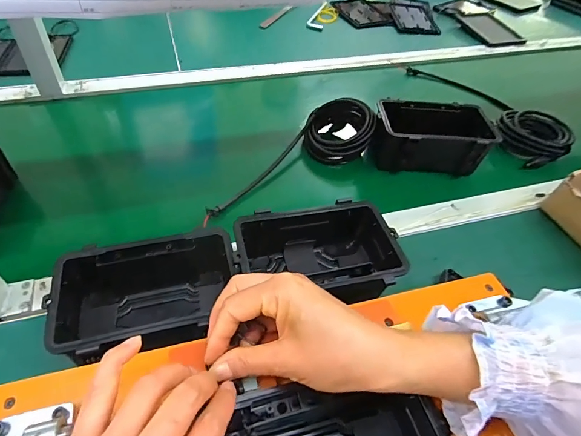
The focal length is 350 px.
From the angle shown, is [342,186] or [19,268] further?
[342,186]

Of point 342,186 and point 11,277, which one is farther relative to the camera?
point 342,186

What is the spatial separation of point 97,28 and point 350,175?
65.2 cm

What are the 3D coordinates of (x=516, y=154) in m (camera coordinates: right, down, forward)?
(0.388, -0.114, 0.649)

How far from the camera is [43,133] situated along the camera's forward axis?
0.664m

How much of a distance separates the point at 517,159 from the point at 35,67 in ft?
2.794

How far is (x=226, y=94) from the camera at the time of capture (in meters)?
1.570

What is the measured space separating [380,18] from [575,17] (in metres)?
0.567

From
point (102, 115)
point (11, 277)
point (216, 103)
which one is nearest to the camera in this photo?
point (11, 277)

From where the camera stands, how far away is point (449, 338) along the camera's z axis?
0.825 feet

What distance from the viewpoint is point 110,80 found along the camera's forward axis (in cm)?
65.6

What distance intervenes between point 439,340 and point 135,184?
1499 mm

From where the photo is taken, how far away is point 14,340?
373 mm

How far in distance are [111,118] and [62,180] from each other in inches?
30.41

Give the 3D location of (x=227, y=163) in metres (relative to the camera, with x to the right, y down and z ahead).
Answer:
(-0.307, -0.265, 1.665)

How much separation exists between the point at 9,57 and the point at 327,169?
2.312 feet

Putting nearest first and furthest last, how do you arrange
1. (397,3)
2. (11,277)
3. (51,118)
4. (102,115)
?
(11,277), (51,118), (397,3), (102,115)

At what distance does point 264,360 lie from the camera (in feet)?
0.816

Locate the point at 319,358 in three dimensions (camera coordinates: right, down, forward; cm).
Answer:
(1.6, 8.6, 23.2)

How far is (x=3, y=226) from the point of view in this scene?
1.461 ft

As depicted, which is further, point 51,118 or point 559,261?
point 51,118

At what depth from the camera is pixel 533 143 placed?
0.641 metres

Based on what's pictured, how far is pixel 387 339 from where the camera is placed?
241mm
